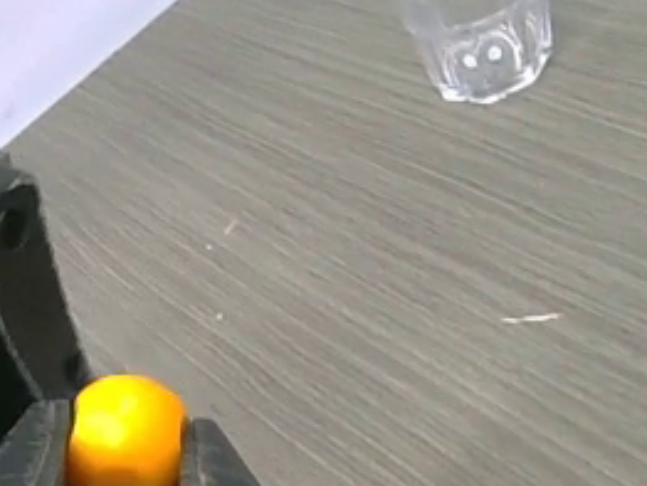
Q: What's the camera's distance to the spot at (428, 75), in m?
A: 0.568
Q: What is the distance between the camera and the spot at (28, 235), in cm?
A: 17.7
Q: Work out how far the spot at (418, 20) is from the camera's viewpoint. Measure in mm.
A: 528
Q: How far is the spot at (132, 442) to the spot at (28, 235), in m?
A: 0.070
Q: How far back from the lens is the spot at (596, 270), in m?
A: 0.459
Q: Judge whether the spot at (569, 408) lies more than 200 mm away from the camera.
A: Yes
